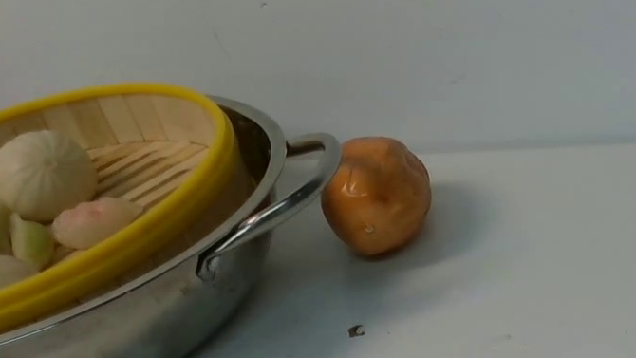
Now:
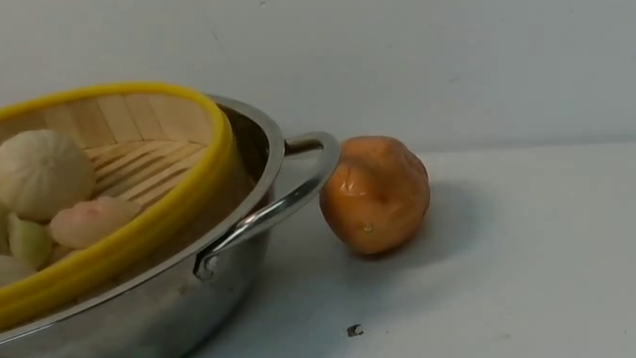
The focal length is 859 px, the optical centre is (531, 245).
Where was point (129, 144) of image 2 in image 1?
[131, 145]
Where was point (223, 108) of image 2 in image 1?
[224, 109]
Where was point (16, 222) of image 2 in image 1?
[19, 223]
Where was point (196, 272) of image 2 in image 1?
[199, 272]
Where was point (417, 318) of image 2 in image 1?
[418, 319]
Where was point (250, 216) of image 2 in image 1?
[252, 217]
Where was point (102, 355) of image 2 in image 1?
[105, 355]
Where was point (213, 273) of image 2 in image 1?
[215, 274]
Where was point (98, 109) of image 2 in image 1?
[99, 110]
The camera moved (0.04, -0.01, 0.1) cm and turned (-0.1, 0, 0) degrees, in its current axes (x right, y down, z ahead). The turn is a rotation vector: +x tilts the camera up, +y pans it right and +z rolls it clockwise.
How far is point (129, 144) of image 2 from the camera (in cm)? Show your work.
Match in image 1: (131, 145)
Lens distortion: small
Without the rotation = (131, 145) rotated by (0.1, 0, 0) degrees = (131, 143)
Disparity in x = 131 − 129 = 2 px, too small to triangulate
Estimated depth ≈ 52.6 cm
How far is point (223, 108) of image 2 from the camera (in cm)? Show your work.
Match in image 1: (224, 109)
Lens distortion: small
Without the rotation = (224, 109) rotated by (0.1, 0, 0) degrees = (224, 107)
Disparity in x = 224 − 223 = 1 px, too small to triangulate
Estimated depth ≈ 48.5 cm
